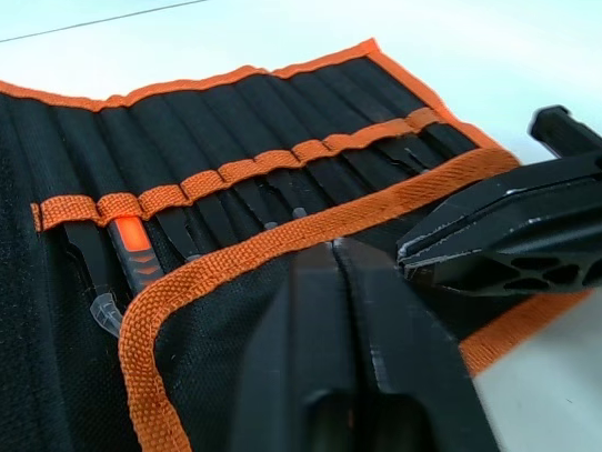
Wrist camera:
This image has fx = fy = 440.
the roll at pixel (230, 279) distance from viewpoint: 12.2 cm.
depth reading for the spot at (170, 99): 18.8 cm.
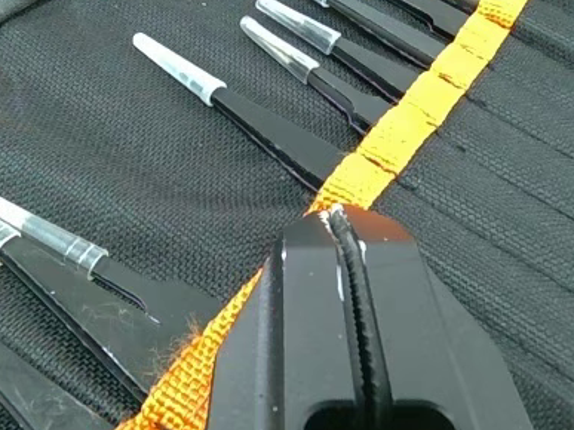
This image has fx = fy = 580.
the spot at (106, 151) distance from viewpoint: 11.6 cm.
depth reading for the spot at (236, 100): 12.6 cm.
